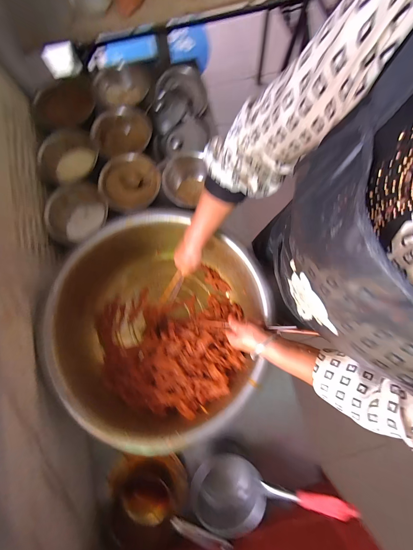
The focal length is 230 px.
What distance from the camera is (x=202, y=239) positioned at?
18.91 inches

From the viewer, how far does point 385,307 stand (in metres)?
0.18

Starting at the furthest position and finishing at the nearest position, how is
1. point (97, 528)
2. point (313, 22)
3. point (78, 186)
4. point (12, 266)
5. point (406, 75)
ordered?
point (313, 22) > point (78, 186) > point (97, 528) > point (12, 266) > point (406, 75)

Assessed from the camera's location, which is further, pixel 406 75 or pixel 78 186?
pixel 78 186

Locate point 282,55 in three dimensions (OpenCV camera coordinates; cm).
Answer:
(52.9, -152.6, 156.3)

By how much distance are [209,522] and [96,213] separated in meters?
0.91

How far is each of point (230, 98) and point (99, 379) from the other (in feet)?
6.86

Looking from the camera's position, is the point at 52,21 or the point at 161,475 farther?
the point at 52,21

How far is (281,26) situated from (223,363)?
1.90 meters

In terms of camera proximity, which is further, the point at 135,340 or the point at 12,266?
the point at 135,340

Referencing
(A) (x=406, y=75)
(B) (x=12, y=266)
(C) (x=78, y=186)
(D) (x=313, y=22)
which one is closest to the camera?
(A) (x=406, y=75)

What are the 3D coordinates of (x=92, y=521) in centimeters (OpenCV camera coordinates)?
(-28.0, 60.2, 55.1)

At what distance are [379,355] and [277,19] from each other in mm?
1876

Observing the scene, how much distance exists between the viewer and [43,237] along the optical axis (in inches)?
25.01

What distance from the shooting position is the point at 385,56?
153 millimetres

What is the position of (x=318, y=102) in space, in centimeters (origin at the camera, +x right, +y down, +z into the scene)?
(10.4, -16.1, 21.0)

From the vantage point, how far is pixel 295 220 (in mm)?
256

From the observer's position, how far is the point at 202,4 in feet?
2.50

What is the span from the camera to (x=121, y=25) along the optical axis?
2.715 ft

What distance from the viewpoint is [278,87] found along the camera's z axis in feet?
0.84

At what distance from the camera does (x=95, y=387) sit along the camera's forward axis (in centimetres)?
58.9

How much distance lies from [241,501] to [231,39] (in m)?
2.12

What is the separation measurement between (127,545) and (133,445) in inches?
10.48
